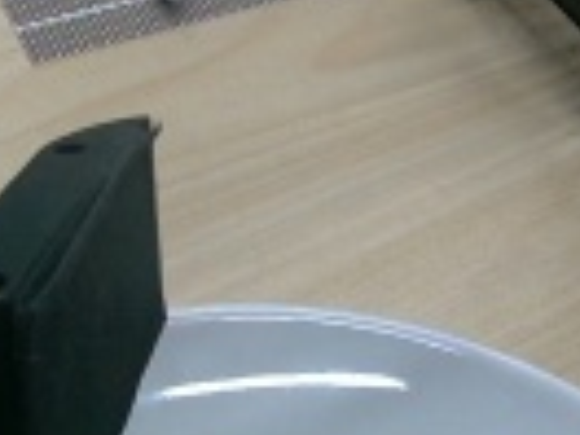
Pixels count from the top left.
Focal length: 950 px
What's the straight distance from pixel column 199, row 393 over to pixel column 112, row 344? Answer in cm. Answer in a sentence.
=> Going straight from pixel column 199, row 393 to pixel column 112, row 344 covers 7.6 cm.
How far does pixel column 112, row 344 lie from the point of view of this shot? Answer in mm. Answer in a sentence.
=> Measured from the camera, pixel column 112, row 344 is 88 mm away.
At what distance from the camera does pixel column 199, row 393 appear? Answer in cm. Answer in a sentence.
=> Pixel column 199, row 393 is at a depth of 16.3 cm.
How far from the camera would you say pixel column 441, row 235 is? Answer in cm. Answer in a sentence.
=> Pixel column 441, row 235 lies at roughly 21.1 cm from the camera.
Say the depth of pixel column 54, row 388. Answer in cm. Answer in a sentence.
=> From the lens, pixel column 54, row 388 is about 7.5 cm away.
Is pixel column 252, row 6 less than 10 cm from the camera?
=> No
